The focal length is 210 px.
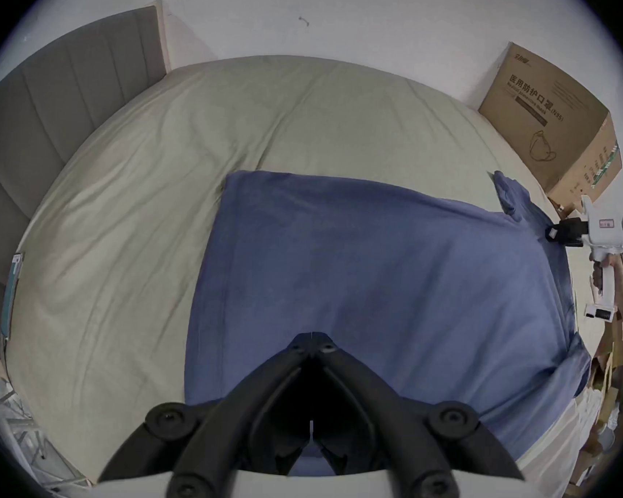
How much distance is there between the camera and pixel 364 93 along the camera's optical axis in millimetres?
404

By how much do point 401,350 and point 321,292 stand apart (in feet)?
0.278

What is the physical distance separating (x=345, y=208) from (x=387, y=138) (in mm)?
188

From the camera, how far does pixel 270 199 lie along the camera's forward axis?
0.205 meters

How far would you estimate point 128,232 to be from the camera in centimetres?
16.9

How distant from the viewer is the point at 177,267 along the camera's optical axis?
6.31 inches

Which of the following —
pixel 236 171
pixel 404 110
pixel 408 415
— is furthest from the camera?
pixel 404 110

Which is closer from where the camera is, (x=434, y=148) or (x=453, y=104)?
(x=434, y=148)

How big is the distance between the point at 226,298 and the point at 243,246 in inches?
1.92

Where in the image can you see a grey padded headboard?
(55, 112)

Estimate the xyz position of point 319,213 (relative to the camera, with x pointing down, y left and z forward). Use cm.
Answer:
(-3.6, -0.8, 20.3)

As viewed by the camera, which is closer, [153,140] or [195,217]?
[195,217]

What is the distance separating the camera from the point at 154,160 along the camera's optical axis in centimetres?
22.4

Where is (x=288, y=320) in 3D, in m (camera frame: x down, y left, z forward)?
(0.055, 0.018, 0.152)

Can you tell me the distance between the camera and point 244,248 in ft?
0.577

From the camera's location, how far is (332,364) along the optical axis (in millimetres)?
77

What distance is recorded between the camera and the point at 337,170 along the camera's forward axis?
0.239 m

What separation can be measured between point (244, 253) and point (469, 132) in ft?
2.162
